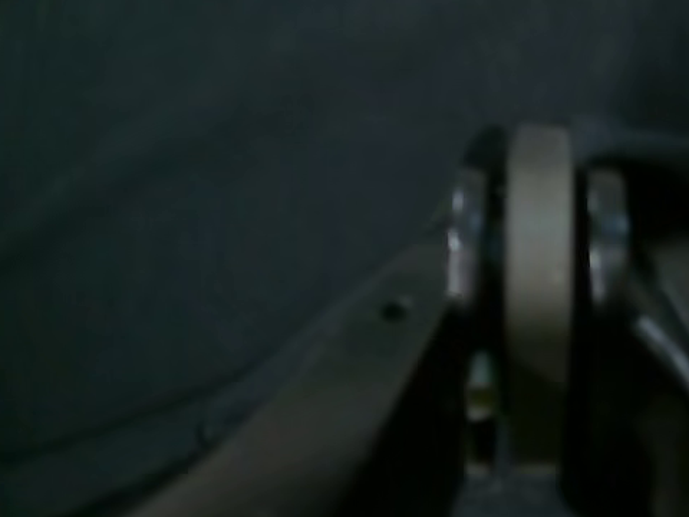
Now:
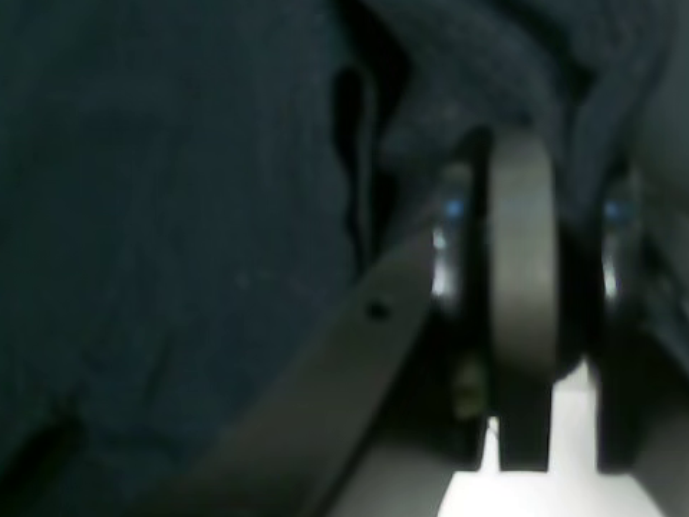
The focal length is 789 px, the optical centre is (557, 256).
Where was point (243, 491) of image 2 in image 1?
on the gripper
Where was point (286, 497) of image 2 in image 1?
on the gripper
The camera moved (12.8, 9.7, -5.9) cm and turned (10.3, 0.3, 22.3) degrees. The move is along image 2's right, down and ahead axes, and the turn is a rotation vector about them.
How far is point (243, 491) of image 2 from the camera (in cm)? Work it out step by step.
Same point in image 1: it moves with the camera, so can't triangulate
Depth by eye ≈ 6.2 cm
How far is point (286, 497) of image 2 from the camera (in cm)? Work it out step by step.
Same point in image 1: it moves with the camera, so can't triangulate
Depth by eye ≈ 6.2 cm
